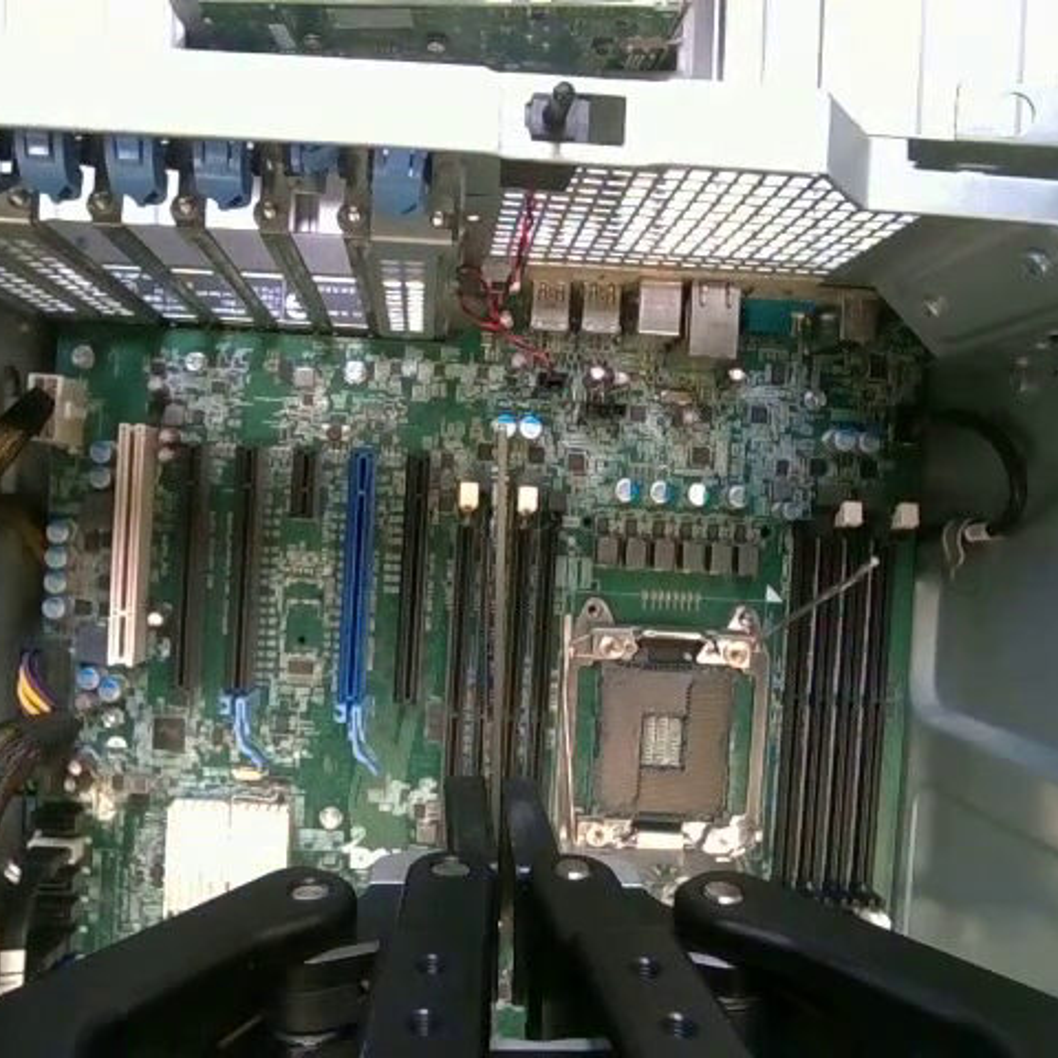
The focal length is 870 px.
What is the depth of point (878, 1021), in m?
0.083
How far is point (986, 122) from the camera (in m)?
0.186
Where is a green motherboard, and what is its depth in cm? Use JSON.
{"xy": [395, 523], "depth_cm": 32.1}
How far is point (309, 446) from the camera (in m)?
0.321
